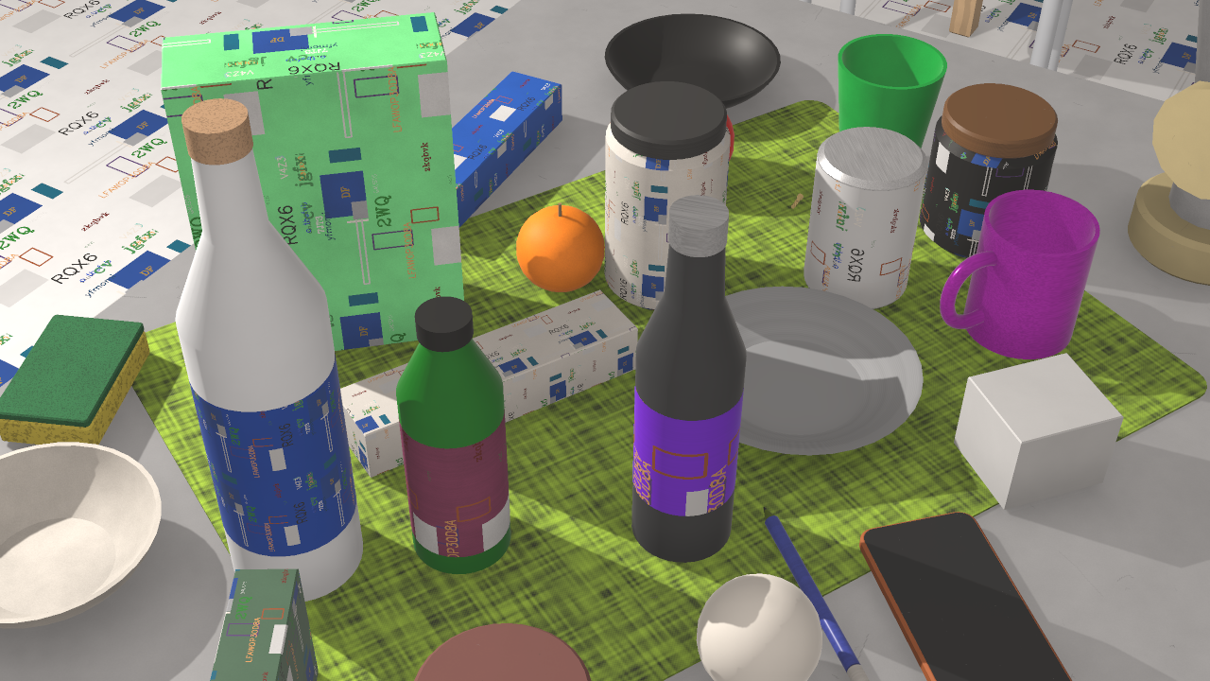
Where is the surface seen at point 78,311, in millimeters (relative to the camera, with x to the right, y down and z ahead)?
(-787, -43, 2245)

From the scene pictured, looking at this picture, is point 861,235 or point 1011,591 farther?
point 861,235

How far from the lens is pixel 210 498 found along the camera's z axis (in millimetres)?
918

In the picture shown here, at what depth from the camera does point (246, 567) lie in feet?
2.776

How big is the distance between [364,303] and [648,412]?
0.267 m

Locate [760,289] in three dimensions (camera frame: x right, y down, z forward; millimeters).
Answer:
(108, -35, 1040)

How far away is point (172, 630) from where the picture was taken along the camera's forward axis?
0.843 meters

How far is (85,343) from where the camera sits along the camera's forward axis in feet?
3.233

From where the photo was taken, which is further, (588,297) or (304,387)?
(588,297)

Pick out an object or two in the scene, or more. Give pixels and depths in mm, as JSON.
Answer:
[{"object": "bowl", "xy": [695, 55], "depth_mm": 1313}, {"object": "plate", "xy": [821, 372], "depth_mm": 1003}]

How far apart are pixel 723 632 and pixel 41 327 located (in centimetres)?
170.6

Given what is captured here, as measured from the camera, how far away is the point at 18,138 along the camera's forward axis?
260.0 centimetres

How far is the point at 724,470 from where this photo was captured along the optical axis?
84.2 centimetres

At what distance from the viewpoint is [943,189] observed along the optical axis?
107.9 cm

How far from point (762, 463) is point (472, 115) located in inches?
15.92

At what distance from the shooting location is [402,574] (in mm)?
873

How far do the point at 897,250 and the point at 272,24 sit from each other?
7.013ft

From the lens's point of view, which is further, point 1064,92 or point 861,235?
point 1064,92
